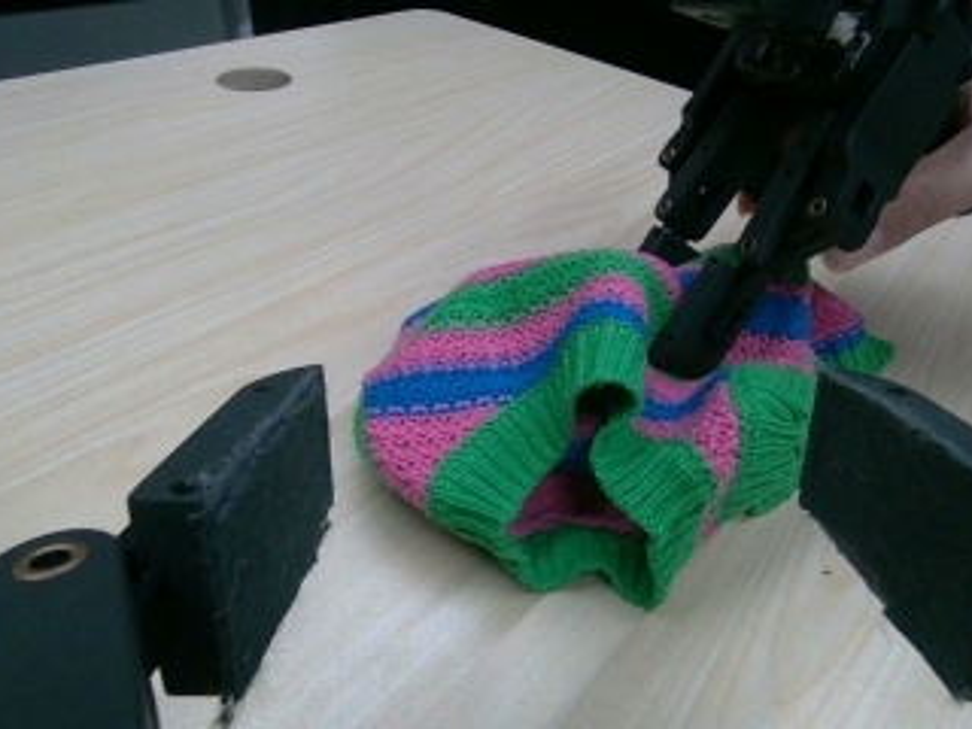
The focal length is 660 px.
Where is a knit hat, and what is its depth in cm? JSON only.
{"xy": [615, 435], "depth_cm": 17.0}
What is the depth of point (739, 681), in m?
0.168
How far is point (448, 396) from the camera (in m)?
0.189
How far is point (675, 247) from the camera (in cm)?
23.5
